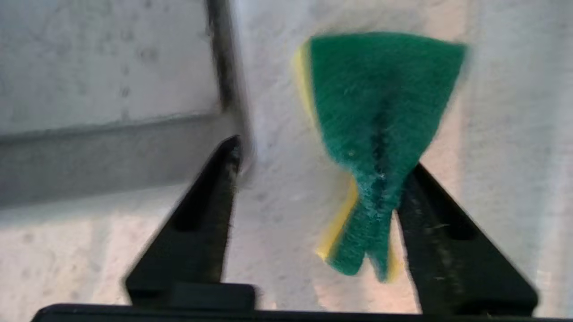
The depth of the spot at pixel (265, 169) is 5.1 inches.
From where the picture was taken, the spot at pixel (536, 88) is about 5.6 inches away.
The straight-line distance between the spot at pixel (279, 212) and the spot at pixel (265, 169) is 0.9 inches.
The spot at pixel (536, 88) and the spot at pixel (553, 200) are 2.5 inches apart.
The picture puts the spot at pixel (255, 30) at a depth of 4.6 inches.
